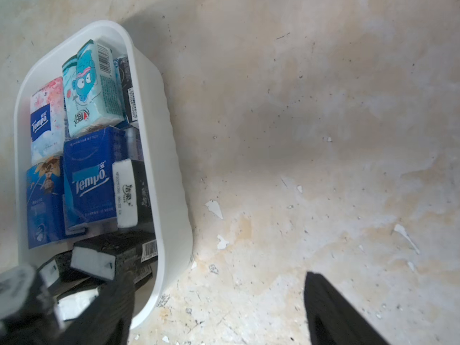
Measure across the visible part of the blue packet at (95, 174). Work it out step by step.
True size ≈ 7.1 cm
Edges: (95, 131), (96, 221)
Size in the image = √((96 − 95)² + (221 − 131)²) = 90 px
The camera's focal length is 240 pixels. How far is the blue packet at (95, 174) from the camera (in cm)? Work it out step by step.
Distance from the camera = focal length × true size ÷ size in the image = 240 × 7.1 ÷ 90 = 18.9 cm
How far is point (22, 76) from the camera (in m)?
0.377
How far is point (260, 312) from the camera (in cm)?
19.4
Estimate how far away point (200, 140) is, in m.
0.235
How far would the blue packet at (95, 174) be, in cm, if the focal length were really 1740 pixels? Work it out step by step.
Distance from the camera = focal length × true size ÷ size in the image = 1740 × 7.1 ÷ 90 = 137.3 cm
